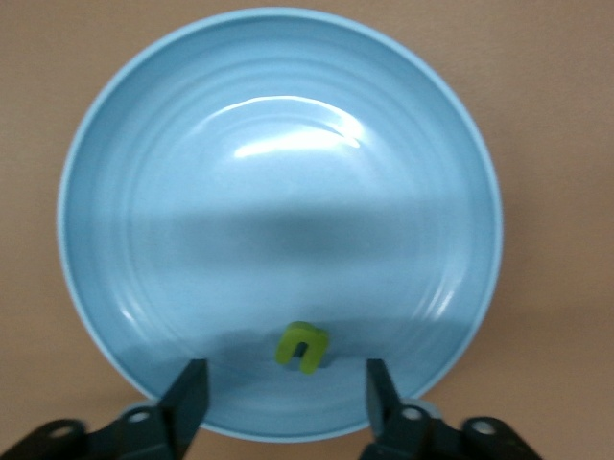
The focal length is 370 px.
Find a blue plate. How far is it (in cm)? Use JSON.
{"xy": [275, 170], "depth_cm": 17.9}
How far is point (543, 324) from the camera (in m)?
0.196
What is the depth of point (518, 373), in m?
0.201
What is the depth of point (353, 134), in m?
0.175
